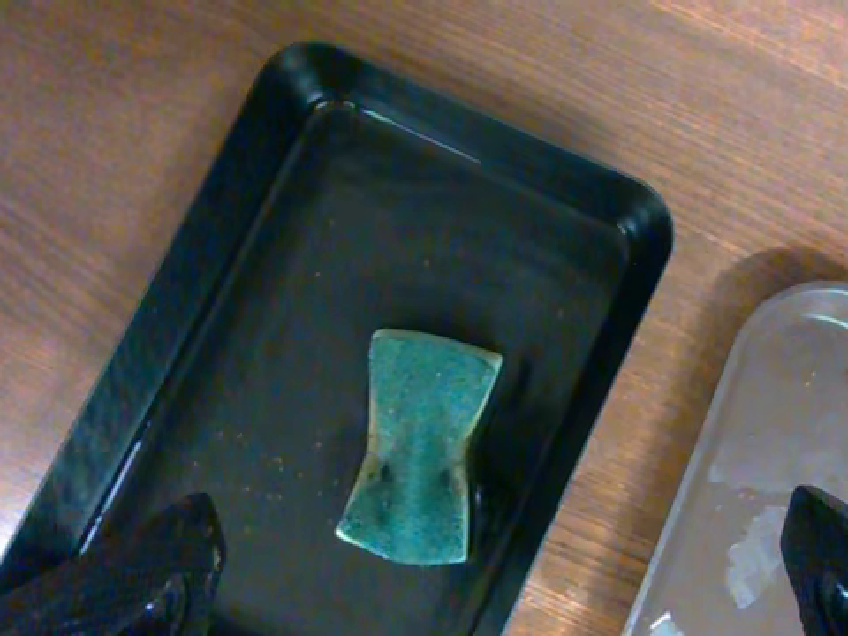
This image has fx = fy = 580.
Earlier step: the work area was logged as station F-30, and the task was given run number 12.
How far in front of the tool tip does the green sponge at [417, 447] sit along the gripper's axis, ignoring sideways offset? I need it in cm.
11.9

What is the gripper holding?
Nothing

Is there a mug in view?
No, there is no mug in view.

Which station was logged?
The station logged was F-30.

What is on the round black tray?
The black tray is rectangular; a green bow-tie-shaped object is on it

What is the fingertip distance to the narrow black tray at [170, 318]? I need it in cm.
21.7

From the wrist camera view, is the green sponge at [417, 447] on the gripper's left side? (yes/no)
yes

